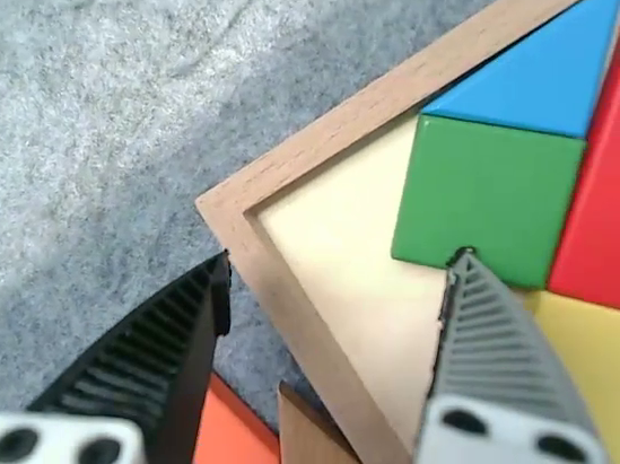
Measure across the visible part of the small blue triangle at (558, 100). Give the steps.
Actual size ≈ 2.5 cm
Endpoints: (519, 42), (583, 137)
Apparent size = √((583 − 519)² + (137 − 42)²) = 115 px
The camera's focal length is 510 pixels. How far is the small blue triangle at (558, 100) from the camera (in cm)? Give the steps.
Depth = focal length × actual size ÷ apparent size = 510 × 2.5 ÷ 115 = 11.1 cm
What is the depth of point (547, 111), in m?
0.112
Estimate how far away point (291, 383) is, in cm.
14.9
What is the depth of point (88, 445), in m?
0.071
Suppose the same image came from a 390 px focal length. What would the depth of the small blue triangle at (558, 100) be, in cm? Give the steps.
Depth = focal length × actual size ÷ apparent size = 390 × 2.5 ÷ 115 = 8.5 cm
